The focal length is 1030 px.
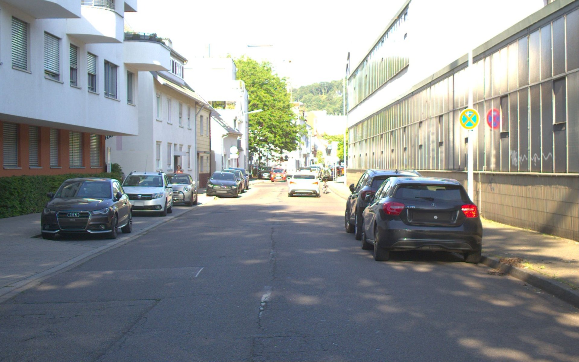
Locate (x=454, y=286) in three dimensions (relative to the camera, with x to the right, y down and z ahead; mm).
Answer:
(2261, 1472, 14044)

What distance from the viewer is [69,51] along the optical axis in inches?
1430

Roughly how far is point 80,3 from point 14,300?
20.5 m

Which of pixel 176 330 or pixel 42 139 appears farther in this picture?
pixel 42 139

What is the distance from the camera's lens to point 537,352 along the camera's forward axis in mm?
8909

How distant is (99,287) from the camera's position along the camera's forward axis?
13.6m

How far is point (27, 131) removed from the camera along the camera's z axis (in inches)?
1434

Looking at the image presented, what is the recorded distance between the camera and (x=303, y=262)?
16772 mm

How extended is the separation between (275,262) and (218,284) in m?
3.12

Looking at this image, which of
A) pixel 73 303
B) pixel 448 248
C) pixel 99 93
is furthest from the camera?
pixel 99 93

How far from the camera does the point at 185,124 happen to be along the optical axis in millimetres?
63629

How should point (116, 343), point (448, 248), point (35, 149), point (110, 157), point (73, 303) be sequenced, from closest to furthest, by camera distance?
point (116, 343), point (73, 303), point (448, 248), point (35, 149), point (110, 157)

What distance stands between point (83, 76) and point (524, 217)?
20455mm

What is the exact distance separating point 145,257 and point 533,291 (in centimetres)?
730

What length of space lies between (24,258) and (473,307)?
9117 millimetres

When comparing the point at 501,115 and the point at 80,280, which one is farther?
the point at 501,115

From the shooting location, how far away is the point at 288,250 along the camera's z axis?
62.8 feet

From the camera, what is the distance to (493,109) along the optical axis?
27.8 metres

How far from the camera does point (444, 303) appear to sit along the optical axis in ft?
40.0

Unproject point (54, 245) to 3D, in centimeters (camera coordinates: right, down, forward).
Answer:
(-475, 138, 2105)

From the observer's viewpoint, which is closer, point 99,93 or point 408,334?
point 408,334

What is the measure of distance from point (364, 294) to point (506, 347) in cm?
381

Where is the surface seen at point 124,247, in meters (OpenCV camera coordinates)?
(-3.25, 1.39, 20.58)
